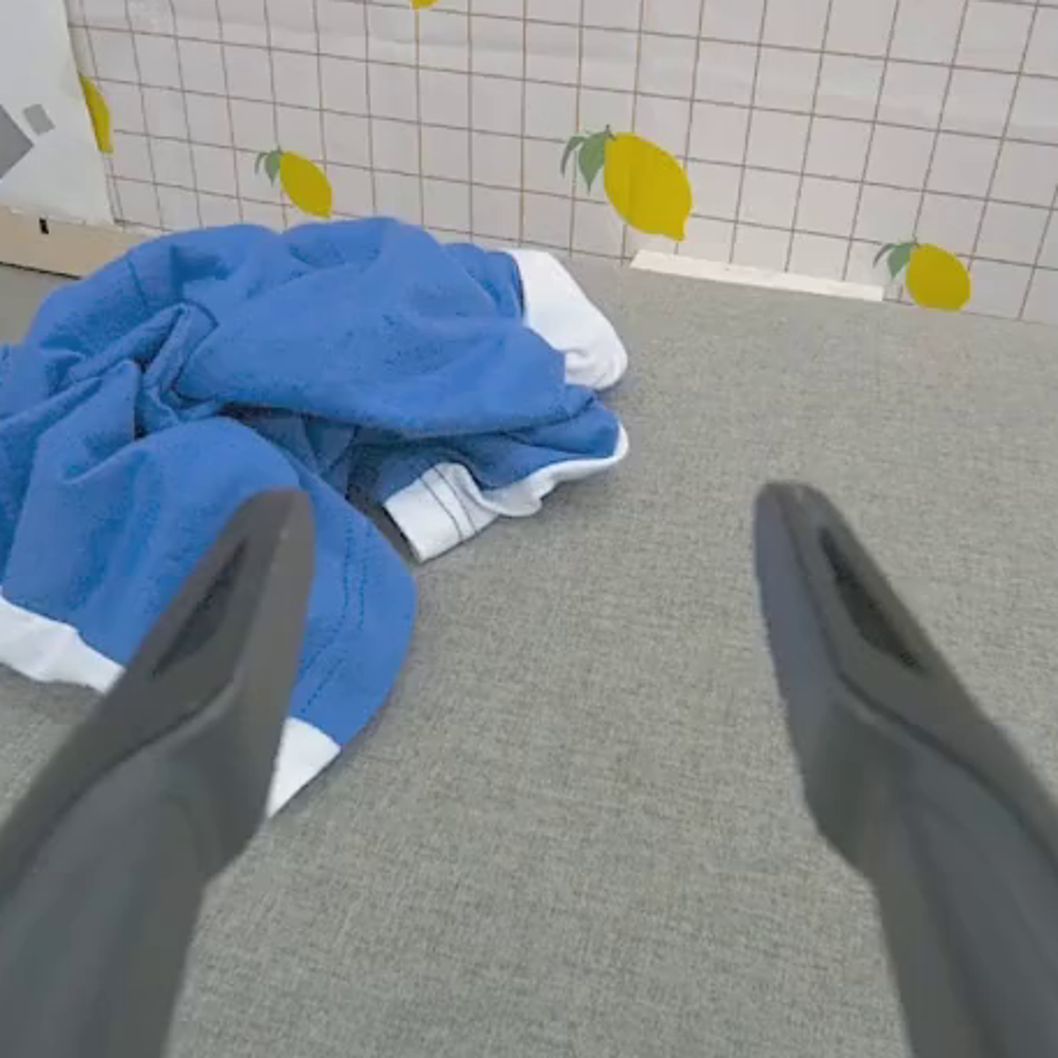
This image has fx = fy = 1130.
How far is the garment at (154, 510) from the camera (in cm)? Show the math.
Actual size ≈ 16.0 cm
Edges: (7, 664), (422, 231)
Apparent size = √((422 − 7)² + (664 − 231)²) = 600 px
Distance = focal length × actual size / apparent size = 1130 × 16.0 / 600 = 30.1 cm
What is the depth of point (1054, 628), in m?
0.290
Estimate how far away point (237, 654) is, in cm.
8.9
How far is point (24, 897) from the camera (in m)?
0.067
